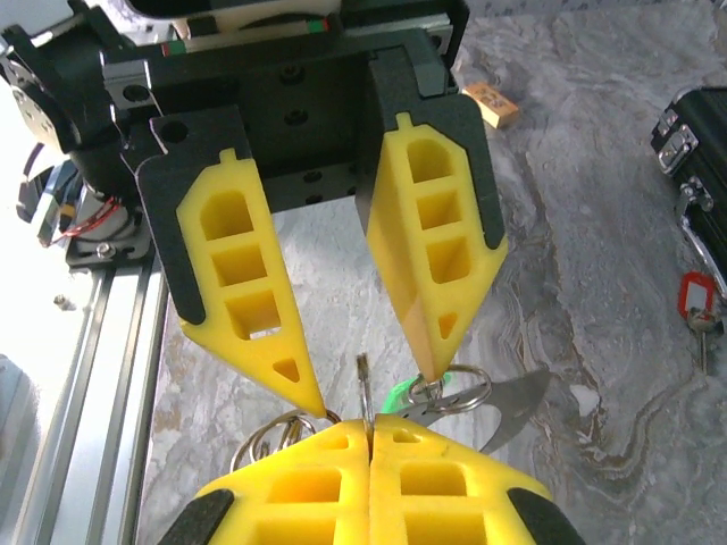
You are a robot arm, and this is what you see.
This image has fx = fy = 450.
Input: How far from the camera would you say the red key seen at 695,298 is? Reply in plain English.
Output: Looking through the camera, the red key seen at 695,298 is about 13.4 inches away.
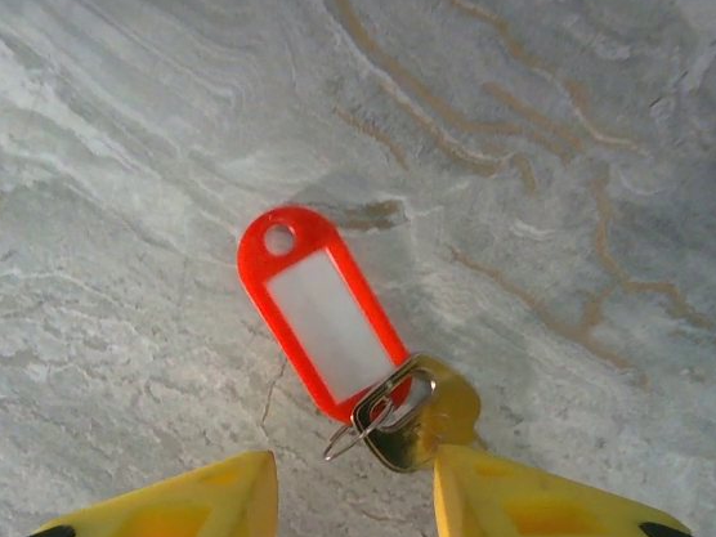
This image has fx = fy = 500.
Input: How far from the camera would you say the red tag seen at 325,310 is? Reply in plain English.
Output: Looking through the camera, the red tag seen at 325,310 is about 4.1 inches away.
